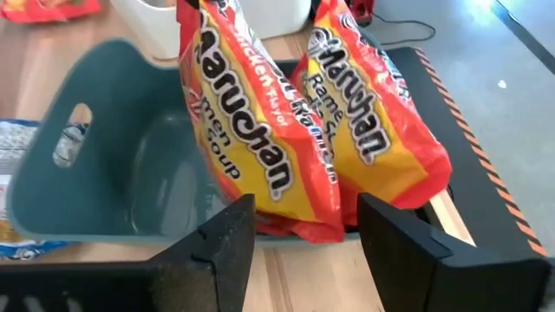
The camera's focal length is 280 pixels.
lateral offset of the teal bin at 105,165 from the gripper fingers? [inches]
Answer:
About 5.6 inches to the left, I think.
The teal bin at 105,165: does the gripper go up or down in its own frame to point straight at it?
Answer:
Move down.
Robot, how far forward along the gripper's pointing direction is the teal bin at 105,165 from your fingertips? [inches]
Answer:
That'd be 3.7 inches.
